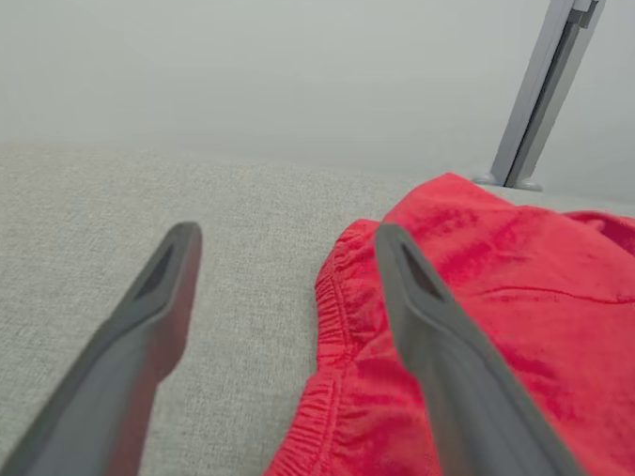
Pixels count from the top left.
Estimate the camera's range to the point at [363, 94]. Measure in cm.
approx. 65.4 cm
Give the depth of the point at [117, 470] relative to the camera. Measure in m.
approx. 0.062 m
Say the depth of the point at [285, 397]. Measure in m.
approx. 0.212 m
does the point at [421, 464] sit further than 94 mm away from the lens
yep
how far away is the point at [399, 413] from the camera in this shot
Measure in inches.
approx. 6.2 in
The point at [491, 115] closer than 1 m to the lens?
yep
